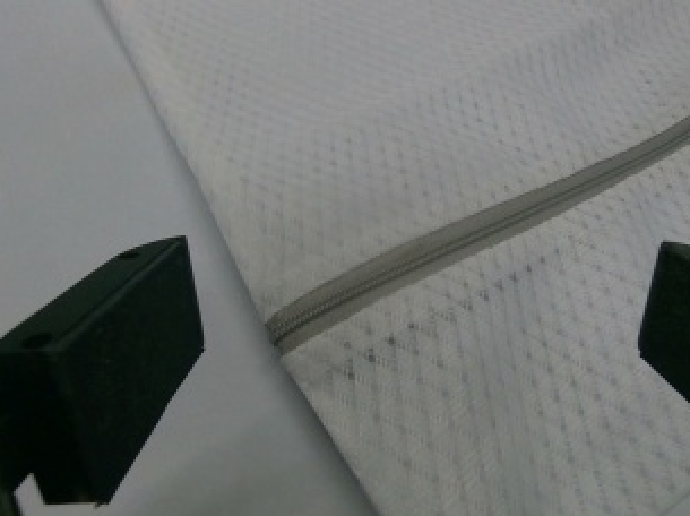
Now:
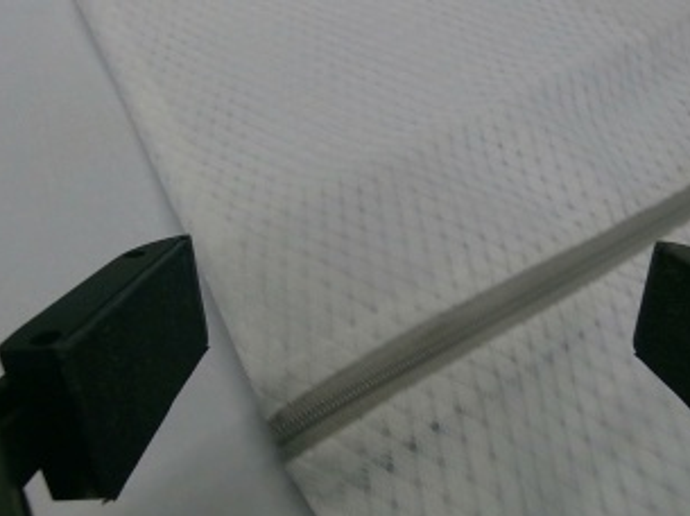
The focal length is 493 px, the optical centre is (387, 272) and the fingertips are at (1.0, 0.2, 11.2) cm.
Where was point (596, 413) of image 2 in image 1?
[552, 323]
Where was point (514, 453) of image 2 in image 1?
[480, 349]
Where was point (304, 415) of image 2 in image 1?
[297, 315]
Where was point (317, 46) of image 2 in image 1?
[312, 21]
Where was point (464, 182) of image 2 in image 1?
[442, 134]
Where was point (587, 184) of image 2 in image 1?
[552, 138]
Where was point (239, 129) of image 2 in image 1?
[240, 90]
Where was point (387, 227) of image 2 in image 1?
[373, 168]
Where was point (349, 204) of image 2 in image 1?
[339, 150]
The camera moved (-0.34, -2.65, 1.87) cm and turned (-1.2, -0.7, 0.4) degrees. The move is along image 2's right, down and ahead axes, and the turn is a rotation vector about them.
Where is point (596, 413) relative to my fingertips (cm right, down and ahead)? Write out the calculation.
In image 1: (552, 323)
Lens distortion: small
Corrected for the turn = (552, 323) rotated by (1.2, 0.7, -0.4) degrees = (559, 312)
Disparity in y = 312 - 413 = -101 px
Pixels from centre = 312 - 272 = 40 px
Depth = (focal length * move down - pixels from centre * move ahead) / disparity = (493 * (-2.65) - 40 * 1.87) / (-101) = (-1306.45 - 74.8) / (-101) = -1381.25 / (-101) = 13.7 cm
Right of the camera = (x - centre x) * depth / focal length = (596 - 387) * 13.7 / 493 = 5.8 cm
Down from the camera = (y - centre y) * depth / focal length = (413 - 272) * 13.7 / 493 = 3.9 cm
Offset = (right, down, depth) - fingertips = (5.8, 3.9, 13.7) - (1.0, 0.2, 11.2) = (4.8, 3.7, 2.5) cm
Between the fingers? no
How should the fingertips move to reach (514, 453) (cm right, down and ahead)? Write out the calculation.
In image 1: (480, 349)
Lens distortion: small
Corrected for the turn = (480, 349) rotated by (1.2, 0.7, -0.4) degrees = (486, 338)
Disparity in y = 338 - 453 = -115 px
Pixels from centre = 338 - 272 = 66 px
Depth = (focal length * move down - pixels from centre * move ahead) / disparity = (493 * (-2.65) - 66 * 1.87) / (-115) = (-1306.45 - 123.42) / (-115) = -1429.87 / (-115) = 12.4 cm
Right of the camera = (x - centre x) * depth / focal length = (514 - 387) * 12.4 / 493 = 3.2 cm
Down from the camera = (y - centre y) * depth / focal length = (453 - 272) * 12.4 / 493 = 4.6 cm
Offset = (right, down, depth) - fingertips = (3.2, 4.6, 12.4) - (1.0, 0.2, 11.2) = (2.2, 4.4, 1.2) cm
Between the fingers? no
